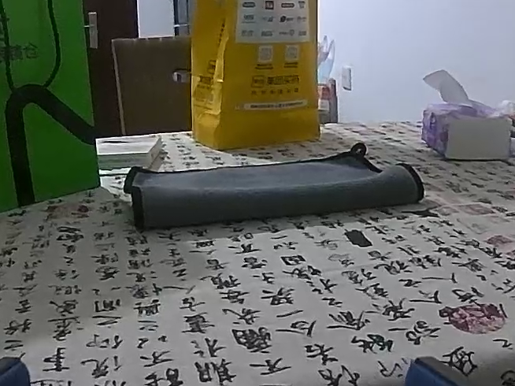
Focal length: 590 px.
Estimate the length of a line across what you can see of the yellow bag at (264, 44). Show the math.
Real span ≈ 19.6 cm
Opposite edges: (192, 45), (316, 44)
Span in the image = √((316 − 192)² + (45 − 44)²) = 124 px
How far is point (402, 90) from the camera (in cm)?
183.8
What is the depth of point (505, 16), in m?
1.220
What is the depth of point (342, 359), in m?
0.321
